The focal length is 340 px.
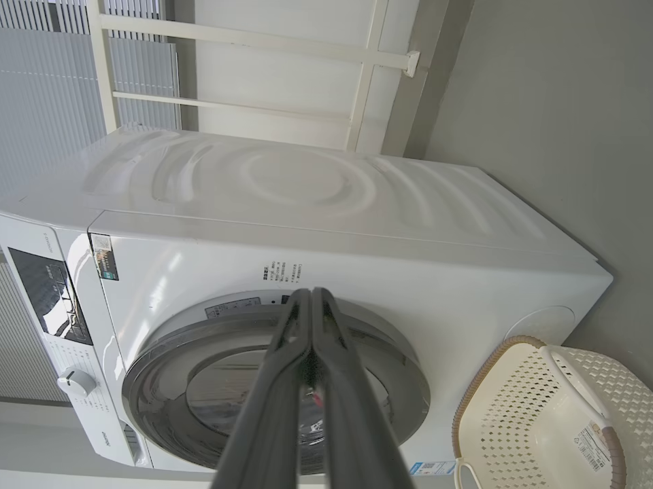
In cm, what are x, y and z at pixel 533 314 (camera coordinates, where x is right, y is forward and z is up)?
(29.7, 49.7, -10.2)

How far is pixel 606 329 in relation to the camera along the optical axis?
1.610ft

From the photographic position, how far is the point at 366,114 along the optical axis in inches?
47.85

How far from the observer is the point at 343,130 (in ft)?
4.062

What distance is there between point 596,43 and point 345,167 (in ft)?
1.432

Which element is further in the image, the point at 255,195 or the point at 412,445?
the point at 412,445

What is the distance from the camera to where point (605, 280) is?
0.472 metres

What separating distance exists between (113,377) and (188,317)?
0.228 meters

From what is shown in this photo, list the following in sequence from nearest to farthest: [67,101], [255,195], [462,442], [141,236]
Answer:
[141,236], [255,195], [462,442], [67,101]

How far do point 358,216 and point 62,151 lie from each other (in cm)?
119.8

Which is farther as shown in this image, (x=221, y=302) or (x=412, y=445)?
(x=412, y=445)

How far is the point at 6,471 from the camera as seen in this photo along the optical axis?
1.044 metres

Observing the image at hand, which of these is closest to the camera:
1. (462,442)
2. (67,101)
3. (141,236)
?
(141,236)

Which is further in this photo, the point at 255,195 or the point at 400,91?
the point at 400,91

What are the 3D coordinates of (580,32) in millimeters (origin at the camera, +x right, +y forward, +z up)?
(420, 562, 352)

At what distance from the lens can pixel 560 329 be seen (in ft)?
1.707

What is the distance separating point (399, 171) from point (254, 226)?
14.73 inches

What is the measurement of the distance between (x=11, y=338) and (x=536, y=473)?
172.6 centimetres

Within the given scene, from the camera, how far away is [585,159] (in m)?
0.545

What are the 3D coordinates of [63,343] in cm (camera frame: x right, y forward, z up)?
(-39.6, 46.5, -15.0)

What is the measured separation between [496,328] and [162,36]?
1.220 m

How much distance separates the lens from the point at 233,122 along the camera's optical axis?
3.941 ft

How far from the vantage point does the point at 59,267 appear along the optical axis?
1.275 feet
